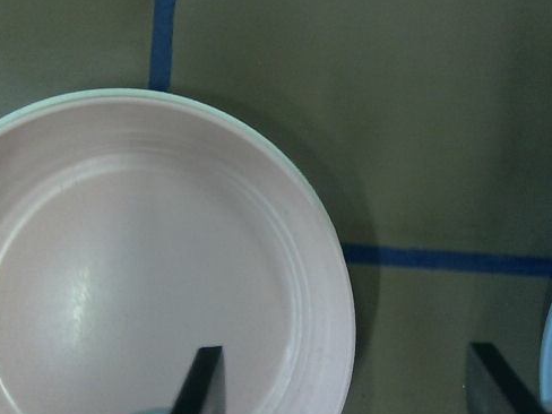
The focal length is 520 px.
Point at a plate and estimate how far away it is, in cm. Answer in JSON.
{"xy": [124, 230], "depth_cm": 25.2}
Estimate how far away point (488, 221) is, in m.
0.270
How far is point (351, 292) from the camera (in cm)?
24.3
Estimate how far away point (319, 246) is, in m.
0.246
